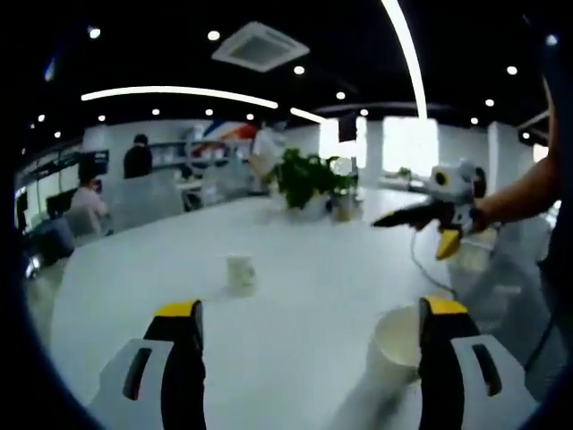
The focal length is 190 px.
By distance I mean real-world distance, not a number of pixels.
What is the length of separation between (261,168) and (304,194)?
0.890m

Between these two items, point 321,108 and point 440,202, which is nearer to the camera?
point 440,202

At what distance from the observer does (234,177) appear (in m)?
2.723

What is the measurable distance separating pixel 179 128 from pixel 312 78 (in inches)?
143.27

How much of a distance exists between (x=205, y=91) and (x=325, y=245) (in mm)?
3801

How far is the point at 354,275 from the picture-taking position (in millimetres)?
412

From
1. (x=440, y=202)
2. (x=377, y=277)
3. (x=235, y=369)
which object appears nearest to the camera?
(x=235, y=369)

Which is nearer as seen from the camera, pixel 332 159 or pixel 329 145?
pixel 332 159

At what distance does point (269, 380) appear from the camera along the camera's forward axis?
0.173 metres

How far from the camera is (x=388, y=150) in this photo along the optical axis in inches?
192.44

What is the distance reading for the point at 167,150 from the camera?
3.706 meters

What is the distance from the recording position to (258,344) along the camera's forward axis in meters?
0.231

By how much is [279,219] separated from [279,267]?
1.339ft

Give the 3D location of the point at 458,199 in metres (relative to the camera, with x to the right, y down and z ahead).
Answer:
(0.249, -0.034, 0.234)

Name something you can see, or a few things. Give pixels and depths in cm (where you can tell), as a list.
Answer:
- potted plant (309, 179): 74.3 cm
- wide white paper cup (397, 343)
- smaller printed paper cup (240, 274): 32.6 cm
- white table (295, 305): 32.3 cm

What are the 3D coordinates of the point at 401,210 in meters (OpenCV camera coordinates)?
(0.177, -0.017, 0.319)

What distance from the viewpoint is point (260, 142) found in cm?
150.5

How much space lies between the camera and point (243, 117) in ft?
17.636
